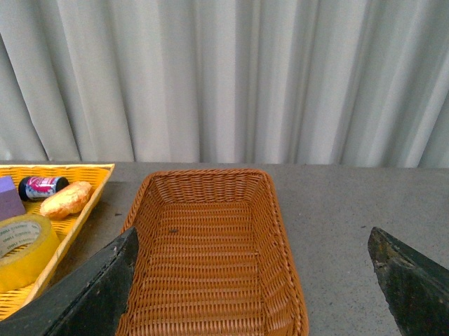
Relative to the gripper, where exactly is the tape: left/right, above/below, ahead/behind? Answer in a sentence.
To bring the fingertips to the tape, the gripper must move 28.8 centimetres left, 23.5 centimetres down and 18.5 centimetres forward.
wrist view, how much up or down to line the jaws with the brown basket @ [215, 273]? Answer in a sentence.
To line the gripper up with the brown basket in its own frame, it must move 25.8 centimetres down.
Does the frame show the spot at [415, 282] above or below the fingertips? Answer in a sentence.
In the frame, the spot at [415, 282] is below the fingertips.
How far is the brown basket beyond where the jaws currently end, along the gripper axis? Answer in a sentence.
Moving straight along its axis, the tool tip reaches the level of the brown basket after 19.8 centimetres.
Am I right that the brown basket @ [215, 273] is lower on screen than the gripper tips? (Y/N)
Y.
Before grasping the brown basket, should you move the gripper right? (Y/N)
N
